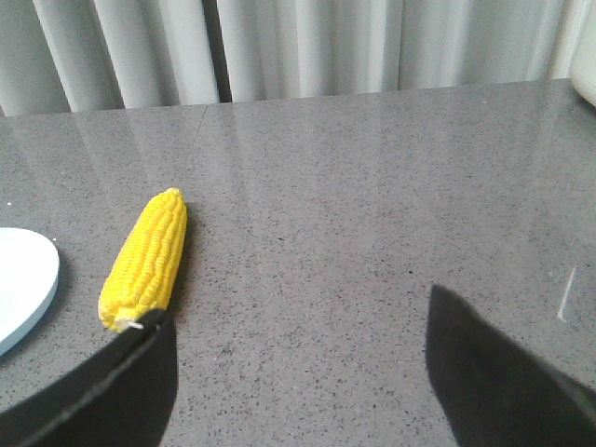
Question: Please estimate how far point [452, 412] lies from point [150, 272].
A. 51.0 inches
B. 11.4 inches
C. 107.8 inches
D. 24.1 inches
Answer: B.

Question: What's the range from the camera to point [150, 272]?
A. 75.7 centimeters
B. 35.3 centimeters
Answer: B.

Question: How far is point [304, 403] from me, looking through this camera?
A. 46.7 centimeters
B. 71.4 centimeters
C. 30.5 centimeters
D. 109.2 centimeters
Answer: C.

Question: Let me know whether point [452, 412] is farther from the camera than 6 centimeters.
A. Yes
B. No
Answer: A.

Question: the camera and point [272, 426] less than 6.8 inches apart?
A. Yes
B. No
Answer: B.

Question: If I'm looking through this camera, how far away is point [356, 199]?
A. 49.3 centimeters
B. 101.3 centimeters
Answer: A.

